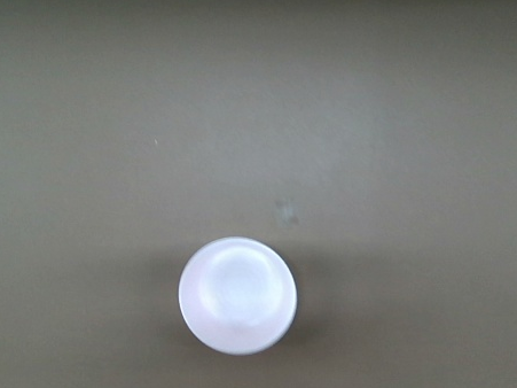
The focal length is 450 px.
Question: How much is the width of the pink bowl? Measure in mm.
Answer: 126 millimetres

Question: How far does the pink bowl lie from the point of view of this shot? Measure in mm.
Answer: 496 millimetres

